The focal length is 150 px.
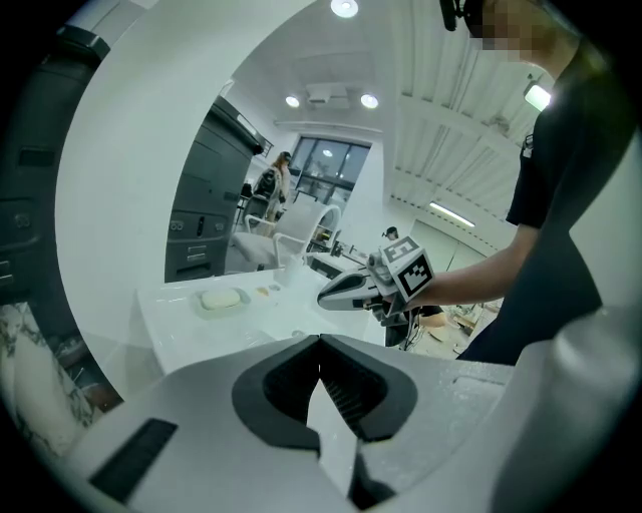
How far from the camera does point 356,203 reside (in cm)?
483.2

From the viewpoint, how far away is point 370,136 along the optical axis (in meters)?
3.883

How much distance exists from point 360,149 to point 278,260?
18.202 ft

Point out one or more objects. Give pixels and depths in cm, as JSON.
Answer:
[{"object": "soap dish", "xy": [244, 298], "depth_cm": 37.0}]

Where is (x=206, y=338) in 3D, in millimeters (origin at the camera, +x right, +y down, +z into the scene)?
(-200, 143, 210)

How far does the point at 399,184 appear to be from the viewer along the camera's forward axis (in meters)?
3.510

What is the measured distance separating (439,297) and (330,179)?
5.787 m

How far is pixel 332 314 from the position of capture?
662mm

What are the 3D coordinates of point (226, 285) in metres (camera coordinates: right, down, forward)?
(-0.250, 0.075, 0.363)

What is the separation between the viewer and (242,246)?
0.927 meters

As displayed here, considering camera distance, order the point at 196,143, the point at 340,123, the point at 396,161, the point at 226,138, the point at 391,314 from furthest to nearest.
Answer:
the point at 340,123 > the point at 396,161 > the point at 226,138 > the point at 196,143 > the point at 391,314

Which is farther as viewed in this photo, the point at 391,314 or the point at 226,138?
the point at 226,138

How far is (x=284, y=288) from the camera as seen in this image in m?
0.530

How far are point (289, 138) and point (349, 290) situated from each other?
6974mm

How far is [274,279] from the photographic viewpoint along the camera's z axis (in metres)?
0.535

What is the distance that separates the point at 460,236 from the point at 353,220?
11.861 ft

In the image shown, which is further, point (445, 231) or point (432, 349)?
point (445, 231)

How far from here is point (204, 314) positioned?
9.92 inches
